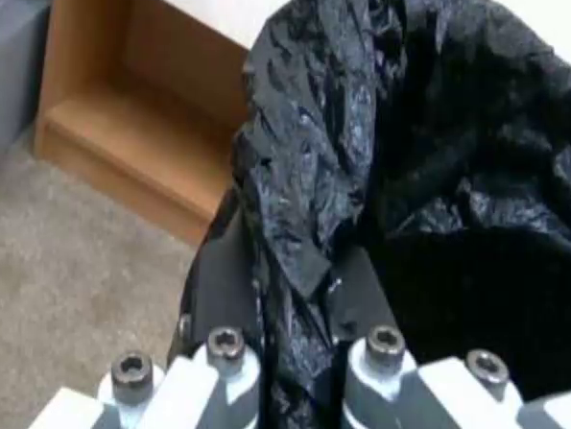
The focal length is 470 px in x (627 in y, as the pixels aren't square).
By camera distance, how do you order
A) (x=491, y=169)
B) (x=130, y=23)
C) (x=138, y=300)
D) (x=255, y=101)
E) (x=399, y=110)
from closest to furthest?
1. (x=255, y=101)
2. (x=399, y=110)
3. (x=491, y=169)
4. (x=138, y=300)
5. (x=130, y=23)

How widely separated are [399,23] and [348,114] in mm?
42

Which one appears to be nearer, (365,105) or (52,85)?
(365,105)

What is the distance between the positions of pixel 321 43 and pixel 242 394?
8.2cm

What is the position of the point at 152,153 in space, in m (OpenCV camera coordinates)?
(-0.236, -0.082, 0.810)

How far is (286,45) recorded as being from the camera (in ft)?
0.46

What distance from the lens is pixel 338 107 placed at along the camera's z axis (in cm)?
13.1

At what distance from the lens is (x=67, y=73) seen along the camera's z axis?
2.517 feet

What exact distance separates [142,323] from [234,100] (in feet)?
1.58

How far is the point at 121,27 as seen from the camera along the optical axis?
36.87 inches

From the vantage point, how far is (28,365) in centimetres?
51.0

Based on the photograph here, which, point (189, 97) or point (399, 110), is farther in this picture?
point (189, 97)

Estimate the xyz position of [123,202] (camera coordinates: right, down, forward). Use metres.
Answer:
(-0.279, -0.015, 0.781)

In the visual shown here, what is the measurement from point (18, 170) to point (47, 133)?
6.7 centimetres

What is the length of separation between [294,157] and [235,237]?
2.2 cm

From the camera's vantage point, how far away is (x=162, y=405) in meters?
0.08

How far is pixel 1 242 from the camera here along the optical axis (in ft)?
2.00

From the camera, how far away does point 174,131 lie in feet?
2.94

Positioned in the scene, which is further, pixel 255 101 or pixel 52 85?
pixel 52 85

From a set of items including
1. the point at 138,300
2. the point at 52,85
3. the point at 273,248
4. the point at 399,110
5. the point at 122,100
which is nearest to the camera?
the point at 273,248

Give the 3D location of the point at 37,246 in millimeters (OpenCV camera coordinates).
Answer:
(-355, 34, 635)

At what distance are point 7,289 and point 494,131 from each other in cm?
58.6

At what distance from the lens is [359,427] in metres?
0.09
